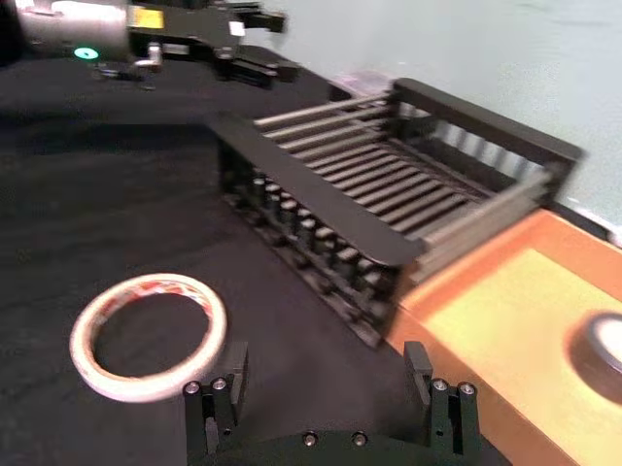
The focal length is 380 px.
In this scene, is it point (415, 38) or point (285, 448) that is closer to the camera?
point (285, 448)

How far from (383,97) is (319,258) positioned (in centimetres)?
23.8

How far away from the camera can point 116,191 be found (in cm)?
37.6

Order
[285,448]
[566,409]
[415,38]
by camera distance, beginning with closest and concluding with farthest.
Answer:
[285,448] → [566,409] → [415,38]

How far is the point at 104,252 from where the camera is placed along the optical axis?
0.31 meters

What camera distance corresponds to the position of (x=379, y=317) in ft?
0.80

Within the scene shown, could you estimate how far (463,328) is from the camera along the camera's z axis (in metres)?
0.28

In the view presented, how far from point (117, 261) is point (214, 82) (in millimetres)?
445

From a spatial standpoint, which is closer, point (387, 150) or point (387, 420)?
point (387, 420)

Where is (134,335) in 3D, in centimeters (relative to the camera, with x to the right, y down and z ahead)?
(-11.9, 6.4, 25.3)

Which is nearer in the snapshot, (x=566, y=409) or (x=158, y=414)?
(x=158, y=414)

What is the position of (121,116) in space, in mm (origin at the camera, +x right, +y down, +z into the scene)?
(-257, -164, 509)

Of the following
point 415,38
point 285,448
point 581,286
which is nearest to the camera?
point 285,448

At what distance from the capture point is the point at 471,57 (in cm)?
47.7

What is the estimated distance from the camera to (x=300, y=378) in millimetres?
240

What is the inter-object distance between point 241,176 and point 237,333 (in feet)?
0.53

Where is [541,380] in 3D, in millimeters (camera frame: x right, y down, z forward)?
(152, 94, 252)

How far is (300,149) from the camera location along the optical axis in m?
0.41

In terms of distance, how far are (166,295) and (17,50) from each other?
25.3 centimetres

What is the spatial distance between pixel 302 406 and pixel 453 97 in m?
0.35

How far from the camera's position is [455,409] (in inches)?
5.88

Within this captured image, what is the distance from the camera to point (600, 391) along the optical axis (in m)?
0.25

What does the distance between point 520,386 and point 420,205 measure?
19.3 cm
